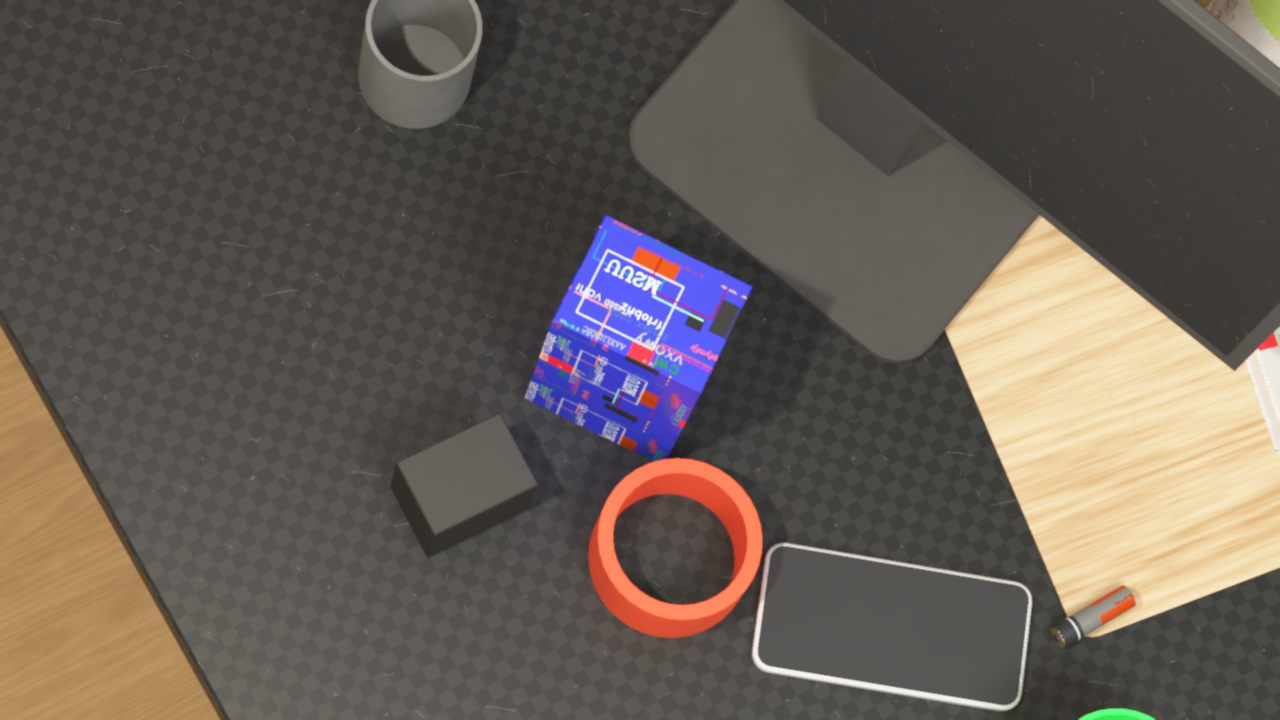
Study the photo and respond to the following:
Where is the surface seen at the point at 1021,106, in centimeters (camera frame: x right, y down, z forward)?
(20.2, -13.5, 201.9)

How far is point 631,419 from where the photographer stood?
6.990 ft

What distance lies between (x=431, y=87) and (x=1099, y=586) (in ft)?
1.573

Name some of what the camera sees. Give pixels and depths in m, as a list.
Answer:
- box [635, 339]: 2.038 m

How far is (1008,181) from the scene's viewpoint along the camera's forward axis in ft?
6.909

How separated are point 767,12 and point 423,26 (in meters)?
0.204

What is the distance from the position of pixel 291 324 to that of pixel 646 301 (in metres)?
0.244

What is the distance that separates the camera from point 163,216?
2.188 metres

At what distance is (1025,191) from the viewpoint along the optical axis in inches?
82.67

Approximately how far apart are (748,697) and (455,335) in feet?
0.878

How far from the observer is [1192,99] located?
74.09 inches

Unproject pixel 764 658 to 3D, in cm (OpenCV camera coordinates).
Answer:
(7.0, 16.9, 215.1)

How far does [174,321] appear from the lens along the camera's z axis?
217.2cm

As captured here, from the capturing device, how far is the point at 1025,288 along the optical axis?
7.353ft

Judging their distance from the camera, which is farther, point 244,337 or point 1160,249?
point 244,337

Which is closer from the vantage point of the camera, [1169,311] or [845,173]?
[1169,311]

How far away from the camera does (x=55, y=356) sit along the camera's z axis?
2157 millimetres
